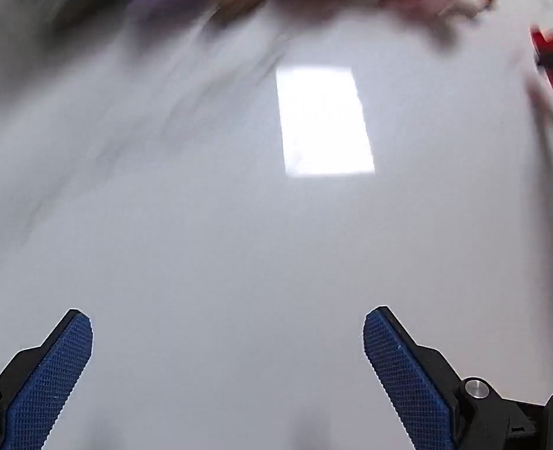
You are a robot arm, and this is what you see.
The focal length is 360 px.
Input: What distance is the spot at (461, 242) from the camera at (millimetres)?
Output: 191 mm.
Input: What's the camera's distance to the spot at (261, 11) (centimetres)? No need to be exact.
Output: 25 cm.
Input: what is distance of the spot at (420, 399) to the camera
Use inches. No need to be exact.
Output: 3 in.
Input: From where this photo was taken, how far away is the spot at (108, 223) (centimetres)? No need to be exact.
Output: 19 cm.
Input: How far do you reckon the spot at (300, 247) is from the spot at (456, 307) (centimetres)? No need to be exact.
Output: 9 cm.
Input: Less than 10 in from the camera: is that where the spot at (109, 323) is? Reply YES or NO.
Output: YES.
